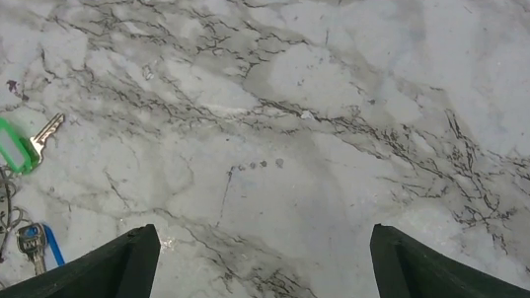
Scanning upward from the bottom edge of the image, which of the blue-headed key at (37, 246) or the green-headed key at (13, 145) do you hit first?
the blue-headed key
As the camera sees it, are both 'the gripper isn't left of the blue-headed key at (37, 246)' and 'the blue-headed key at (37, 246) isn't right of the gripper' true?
yes
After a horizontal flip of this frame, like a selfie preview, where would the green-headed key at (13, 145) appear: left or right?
right
